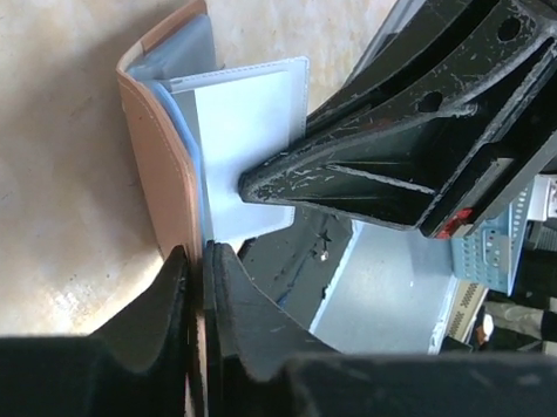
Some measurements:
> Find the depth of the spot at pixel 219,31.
~26.3 centimetres.
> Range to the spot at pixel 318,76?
~37.4 centimetres.
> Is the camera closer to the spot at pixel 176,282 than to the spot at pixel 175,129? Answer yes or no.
Yes.
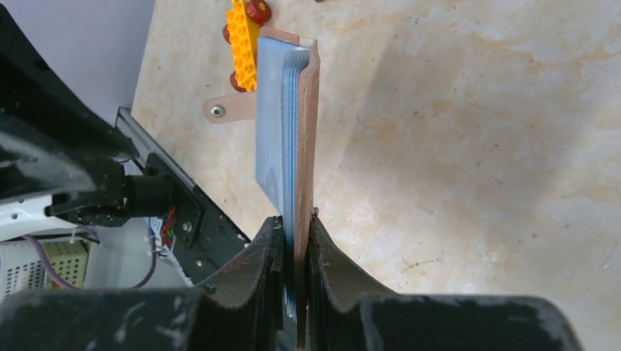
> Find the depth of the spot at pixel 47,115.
~20.6 centimetres.
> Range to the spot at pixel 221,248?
~42.5 centimetres.
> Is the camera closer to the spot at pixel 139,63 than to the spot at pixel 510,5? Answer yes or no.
No.
